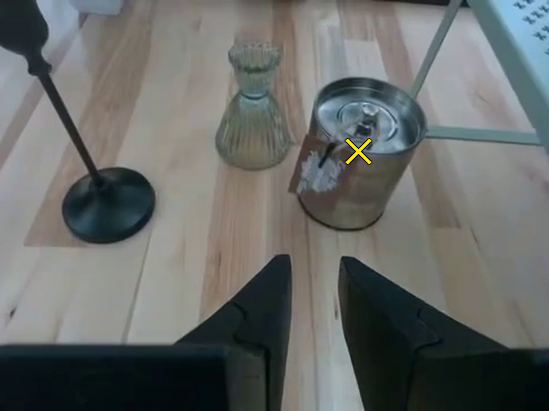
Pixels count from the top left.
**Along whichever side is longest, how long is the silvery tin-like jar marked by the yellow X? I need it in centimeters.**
11.4 cm

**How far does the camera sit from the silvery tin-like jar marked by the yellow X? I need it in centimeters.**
22.5 cm

